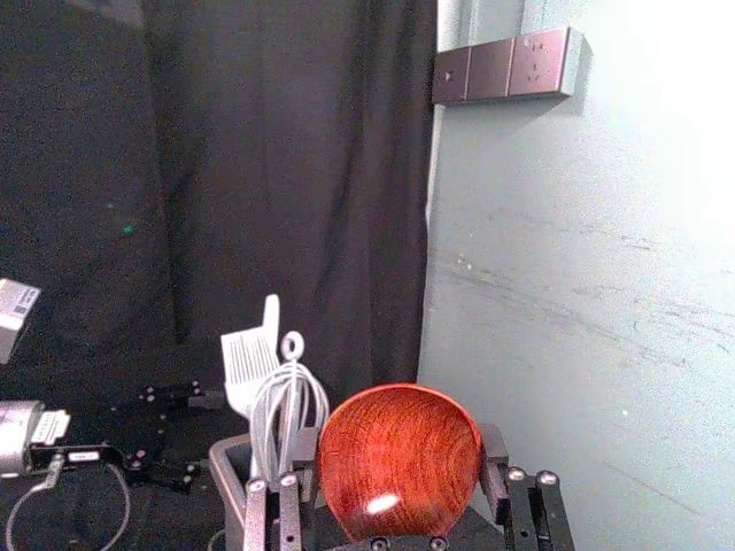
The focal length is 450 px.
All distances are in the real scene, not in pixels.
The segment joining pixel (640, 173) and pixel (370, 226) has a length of 0.478 m.
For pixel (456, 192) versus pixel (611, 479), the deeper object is pixel (456, 192).
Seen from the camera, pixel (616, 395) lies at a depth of 0.657 m.
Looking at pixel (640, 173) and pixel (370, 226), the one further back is pixel (370, 226).
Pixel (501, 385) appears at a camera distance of 0.826 m.
